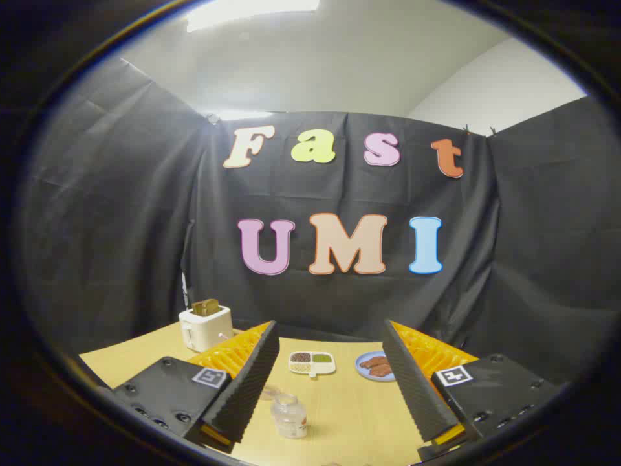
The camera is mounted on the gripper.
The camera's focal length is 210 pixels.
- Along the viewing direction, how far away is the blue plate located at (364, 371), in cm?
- 52.3 cm
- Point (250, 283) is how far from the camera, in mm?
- 1037 mm
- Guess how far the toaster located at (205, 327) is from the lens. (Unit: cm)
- 59.4 cm
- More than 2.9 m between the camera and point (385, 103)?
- no
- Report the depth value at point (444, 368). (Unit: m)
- 0.065 m
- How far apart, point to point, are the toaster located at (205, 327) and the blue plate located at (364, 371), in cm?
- 55.3 cm
